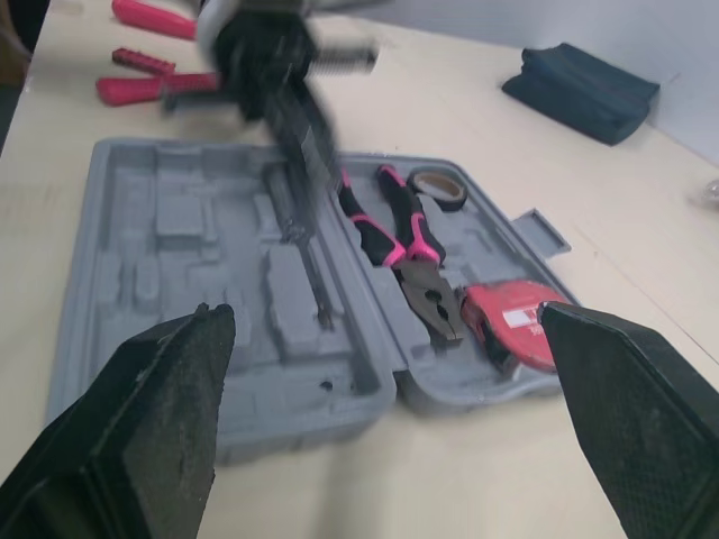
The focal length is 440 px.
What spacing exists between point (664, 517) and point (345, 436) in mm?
125

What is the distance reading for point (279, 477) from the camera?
0.16 m

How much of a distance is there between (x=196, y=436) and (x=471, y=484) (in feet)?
0.47

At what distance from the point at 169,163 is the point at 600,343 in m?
0.26

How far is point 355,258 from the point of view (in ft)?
0.78

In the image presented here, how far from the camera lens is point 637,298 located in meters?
0.32

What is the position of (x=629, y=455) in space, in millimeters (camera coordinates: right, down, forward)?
(42, 29, 69)

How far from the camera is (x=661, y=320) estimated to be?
0.31 m

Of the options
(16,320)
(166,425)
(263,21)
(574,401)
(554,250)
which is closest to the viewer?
(166,425)

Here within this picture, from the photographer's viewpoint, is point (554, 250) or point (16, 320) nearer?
point (16, 320)

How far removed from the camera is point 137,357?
6.7 centimetres

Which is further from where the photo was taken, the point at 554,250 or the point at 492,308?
the point at 554,250

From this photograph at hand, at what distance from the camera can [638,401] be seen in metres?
0.07

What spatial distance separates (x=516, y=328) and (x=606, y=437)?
0.15 meters

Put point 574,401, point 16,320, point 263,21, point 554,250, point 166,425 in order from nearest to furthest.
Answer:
point 166,425 < point 574,401 < point 16,320 < point 263,21 < point 554,250

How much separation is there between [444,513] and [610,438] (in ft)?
0.38

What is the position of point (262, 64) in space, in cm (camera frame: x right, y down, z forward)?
(-5.0, -10.5, 22.8)

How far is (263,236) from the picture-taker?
0.24 m

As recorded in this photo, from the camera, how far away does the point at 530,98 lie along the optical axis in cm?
60.3

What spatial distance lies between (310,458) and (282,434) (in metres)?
0.02

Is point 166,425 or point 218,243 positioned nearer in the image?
point 166,425

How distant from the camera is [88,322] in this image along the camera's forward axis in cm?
17.0

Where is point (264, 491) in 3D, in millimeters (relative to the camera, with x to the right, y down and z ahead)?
(-34, 80, 158)
